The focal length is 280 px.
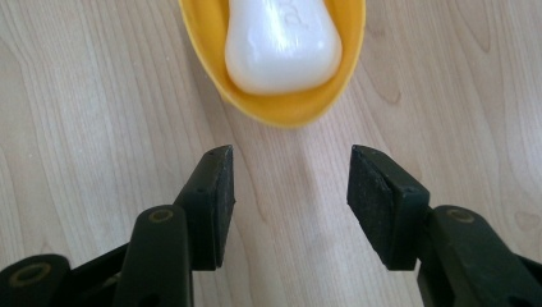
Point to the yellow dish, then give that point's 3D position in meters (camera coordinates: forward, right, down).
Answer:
[290, 109], at (0.119, 0.009, -0.019)

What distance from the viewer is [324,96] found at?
11.8 centimetres

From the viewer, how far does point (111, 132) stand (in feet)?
0.54

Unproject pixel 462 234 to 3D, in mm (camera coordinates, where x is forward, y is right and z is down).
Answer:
(60, 42, 18)

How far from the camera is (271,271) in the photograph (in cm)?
16.3

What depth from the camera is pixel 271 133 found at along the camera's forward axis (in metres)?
0.17

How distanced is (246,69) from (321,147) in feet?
0.23

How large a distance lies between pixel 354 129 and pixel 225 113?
3.05 inches

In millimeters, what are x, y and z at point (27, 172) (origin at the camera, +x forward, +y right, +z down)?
(163, -144, 11)

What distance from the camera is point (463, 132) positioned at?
6.55 inches

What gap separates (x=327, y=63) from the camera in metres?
0.12

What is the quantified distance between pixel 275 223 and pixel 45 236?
136 millimetres

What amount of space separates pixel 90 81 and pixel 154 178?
0.07m

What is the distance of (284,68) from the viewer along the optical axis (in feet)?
0.37

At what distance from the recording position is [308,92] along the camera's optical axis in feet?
0.40
